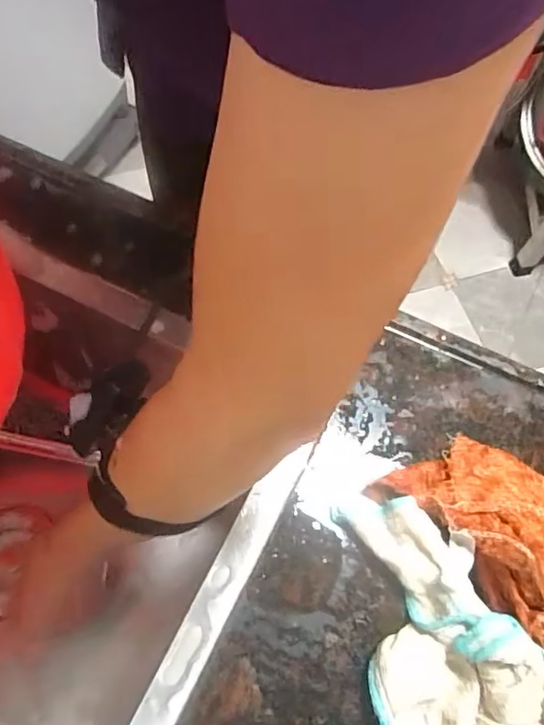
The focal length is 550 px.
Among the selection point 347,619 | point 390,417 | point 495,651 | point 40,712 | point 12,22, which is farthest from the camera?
point 12,22

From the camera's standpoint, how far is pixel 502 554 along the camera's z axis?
12.35 inches

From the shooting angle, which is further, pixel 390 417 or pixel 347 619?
pixel 390 417

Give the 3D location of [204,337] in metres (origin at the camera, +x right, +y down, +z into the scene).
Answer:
(-0.028, -0.008, 0.225)

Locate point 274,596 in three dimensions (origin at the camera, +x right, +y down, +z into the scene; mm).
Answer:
(1, 146, 322)

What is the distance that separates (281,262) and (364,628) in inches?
9.30

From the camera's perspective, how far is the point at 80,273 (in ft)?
1.391

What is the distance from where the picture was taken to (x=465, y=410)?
15.66 inches

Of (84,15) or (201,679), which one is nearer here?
(201,679)

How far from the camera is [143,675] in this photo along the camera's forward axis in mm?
460

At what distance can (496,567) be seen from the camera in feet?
1.070

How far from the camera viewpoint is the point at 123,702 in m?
0.445

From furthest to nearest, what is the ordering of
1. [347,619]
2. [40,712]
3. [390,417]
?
[40,712] → [390,417] → [347,619]

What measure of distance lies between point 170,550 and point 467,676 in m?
0.309

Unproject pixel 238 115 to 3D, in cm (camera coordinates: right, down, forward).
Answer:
(-1.1, -7.5, 18.4)

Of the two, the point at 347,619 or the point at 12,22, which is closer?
the point at 347,619

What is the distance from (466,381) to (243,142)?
280 mm

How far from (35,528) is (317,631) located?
0.351 metres

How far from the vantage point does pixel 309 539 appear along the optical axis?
13.47 inches

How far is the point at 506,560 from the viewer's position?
314 mm

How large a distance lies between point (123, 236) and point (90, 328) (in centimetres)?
8.0

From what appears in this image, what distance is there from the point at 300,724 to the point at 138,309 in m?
0.301

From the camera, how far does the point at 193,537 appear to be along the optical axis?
0.531 meters
